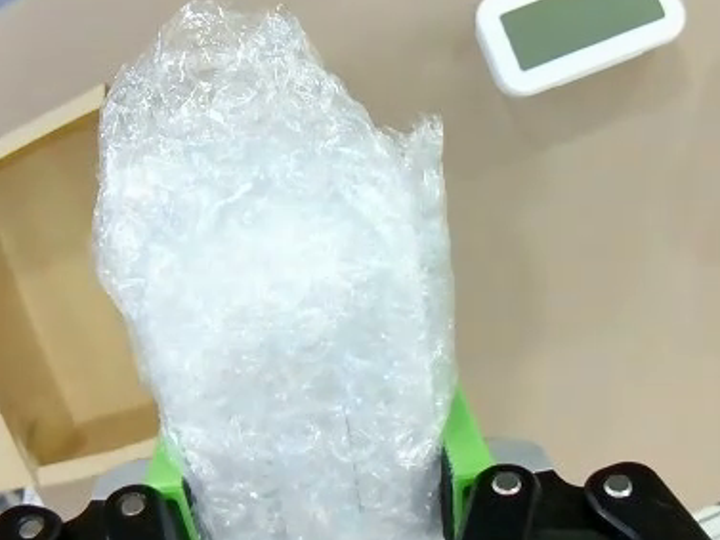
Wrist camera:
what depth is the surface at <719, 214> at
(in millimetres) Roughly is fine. I'd estimate 473 mm.
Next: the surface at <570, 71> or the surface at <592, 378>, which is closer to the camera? The surface at <570, 71> is closer to the camera.
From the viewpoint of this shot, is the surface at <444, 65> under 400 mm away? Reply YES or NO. NO.
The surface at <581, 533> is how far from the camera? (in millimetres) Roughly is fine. 98 mm from the camera.
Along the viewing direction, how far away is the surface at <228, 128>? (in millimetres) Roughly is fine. Roughly 104 mm from the viewpoint.
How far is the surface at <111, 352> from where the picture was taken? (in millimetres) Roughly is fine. Roughly 532 mm from the viewpoint.
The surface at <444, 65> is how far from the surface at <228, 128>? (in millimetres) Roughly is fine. Approximately 399 mm.
